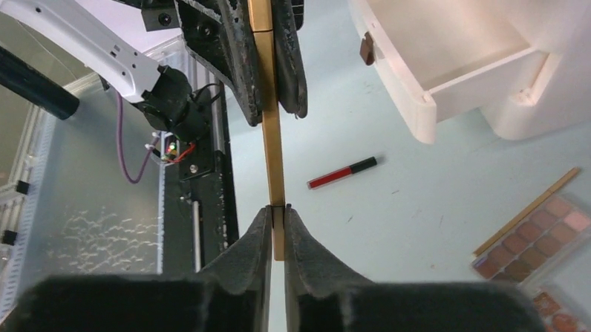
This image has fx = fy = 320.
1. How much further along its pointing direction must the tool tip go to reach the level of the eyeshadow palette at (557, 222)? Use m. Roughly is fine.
0.10 m
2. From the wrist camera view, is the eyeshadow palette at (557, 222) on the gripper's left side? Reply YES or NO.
NO
